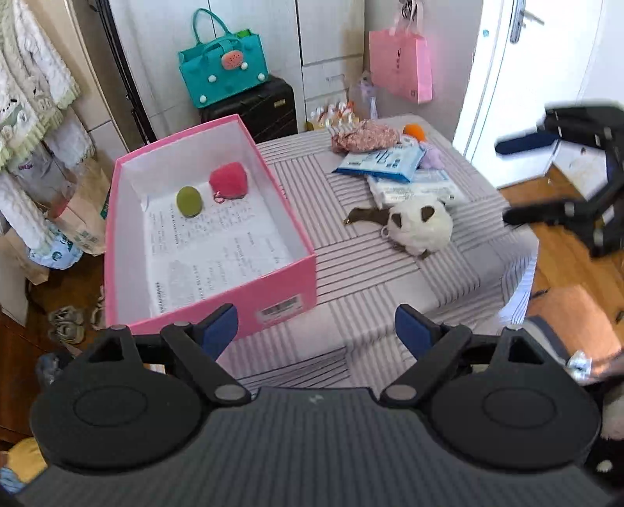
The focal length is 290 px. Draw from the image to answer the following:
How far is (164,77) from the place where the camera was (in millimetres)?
877

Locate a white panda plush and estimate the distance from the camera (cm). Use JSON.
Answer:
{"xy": [419, 226], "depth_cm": 32.6}

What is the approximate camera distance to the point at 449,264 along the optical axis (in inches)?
14.08

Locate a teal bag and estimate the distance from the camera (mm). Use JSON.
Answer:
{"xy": [222, 70], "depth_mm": 831}

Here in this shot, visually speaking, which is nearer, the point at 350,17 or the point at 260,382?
the point at 260,382

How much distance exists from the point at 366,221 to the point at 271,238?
134mm

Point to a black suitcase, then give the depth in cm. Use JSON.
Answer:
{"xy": [254, 107], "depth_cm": 95.1}

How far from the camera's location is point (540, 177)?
4.569 ft

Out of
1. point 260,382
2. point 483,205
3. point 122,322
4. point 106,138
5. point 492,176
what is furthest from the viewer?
point 492,176

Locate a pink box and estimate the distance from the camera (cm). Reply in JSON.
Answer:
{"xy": [273, 296], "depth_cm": 26.1}

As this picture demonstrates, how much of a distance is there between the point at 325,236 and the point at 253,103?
30.14 inches

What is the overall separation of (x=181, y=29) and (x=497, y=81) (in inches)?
45.43

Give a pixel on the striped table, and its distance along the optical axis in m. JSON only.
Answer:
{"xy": [371, 281], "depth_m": 0.349}

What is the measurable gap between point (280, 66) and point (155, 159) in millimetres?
946

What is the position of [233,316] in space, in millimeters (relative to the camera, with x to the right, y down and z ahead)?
(-40, 37, 137)

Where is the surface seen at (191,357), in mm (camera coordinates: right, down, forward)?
(-35, 33, 73)

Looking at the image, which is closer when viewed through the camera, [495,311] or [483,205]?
[495,311]

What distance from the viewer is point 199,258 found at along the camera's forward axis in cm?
37.3

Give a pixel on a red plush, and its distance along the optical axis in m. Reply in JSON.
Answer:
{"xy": [229, 180], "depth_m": 0.421}

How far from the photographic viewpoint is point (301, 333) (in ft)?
1.030

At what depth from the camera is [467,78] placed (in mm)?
755

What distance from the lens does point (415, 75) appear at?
89.4 cm

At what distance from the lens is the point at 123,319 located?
232mm
